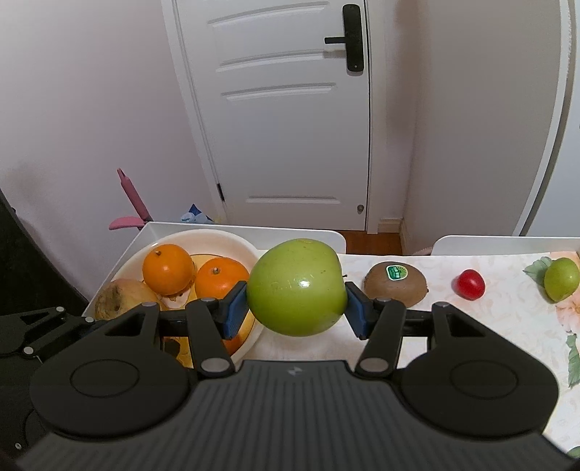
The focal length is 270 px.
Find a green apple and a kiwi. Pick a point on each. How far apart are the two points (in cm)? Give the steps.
Green apple: at (297, 291), depth ≈ 10.6 cm
Kiwi: at (395, 280), depth ≈ 23.2 cm
Gap across the image ≈ 9.5 cm
Depth gap = 23.2 − 10.6 = 12.6 cm
Straight-line distance = √(gap across the image² + depth gap²) = √(9.5² + 12.6²) = 15.8 cm
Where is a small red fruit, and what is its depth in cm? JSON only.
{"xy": [468, 285], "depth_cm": 23.0}
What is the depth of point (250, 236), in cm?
31.1
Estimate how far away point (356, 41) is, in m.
0.78
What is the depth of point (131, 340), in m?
0.06
